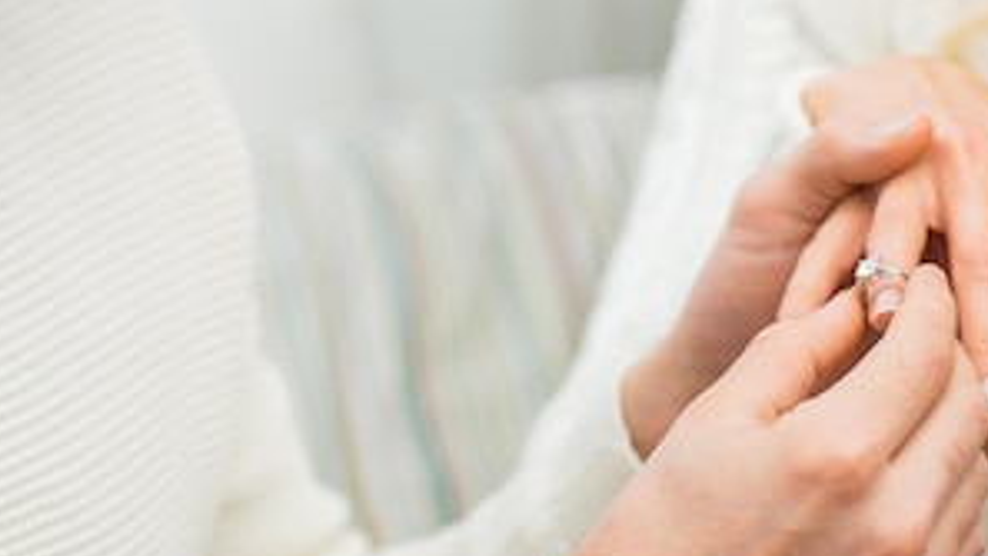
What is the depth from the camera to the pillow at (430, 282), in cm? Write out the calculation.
Edge pixels: (430, 99), (430, 533)
Actual span across the line of sight: about 32.7 cm
Apparent span = 533 - 99 = 434 px
Focal length: about 2520 px
Distance from the camera = focal length * actual span / apparent span = 2520 * 32.7 / 434 = 189.9 cm
